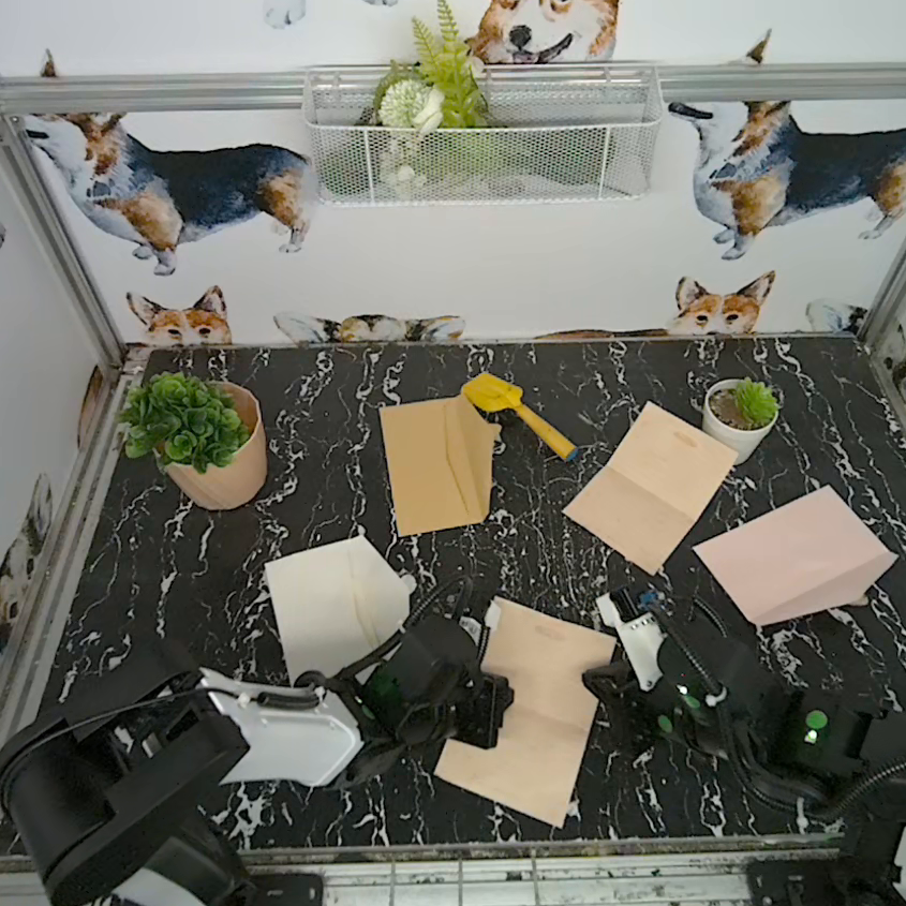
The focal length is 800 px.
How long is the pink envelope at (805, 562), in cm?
21.3
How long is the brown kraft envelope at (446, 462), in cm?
20.9
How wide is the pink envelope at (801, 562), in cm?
14.6
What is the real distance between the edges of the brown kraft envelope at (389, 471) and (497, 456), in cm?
14.9
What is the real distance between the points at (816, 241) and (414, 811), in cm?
91.6
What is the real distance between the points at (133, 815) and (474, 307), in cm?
91.3
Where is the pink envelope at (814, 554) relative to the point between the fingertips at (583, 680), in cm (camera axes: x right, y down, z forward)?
32.0, -9.4, 19.5
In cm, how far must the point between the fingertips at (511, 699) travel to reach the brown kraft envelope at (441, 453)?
35.3
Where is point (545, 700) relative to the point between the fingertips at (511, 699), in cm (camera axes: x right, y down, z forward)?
3.7, 0.3, 0.6
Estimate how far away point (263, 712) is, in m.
0.536
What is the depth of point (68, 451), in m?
1.158
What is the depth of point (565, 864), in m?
0.798
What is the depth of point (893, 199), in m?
1.104
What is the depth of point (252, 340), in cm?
127.3
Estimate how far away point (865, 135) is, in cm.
101.8
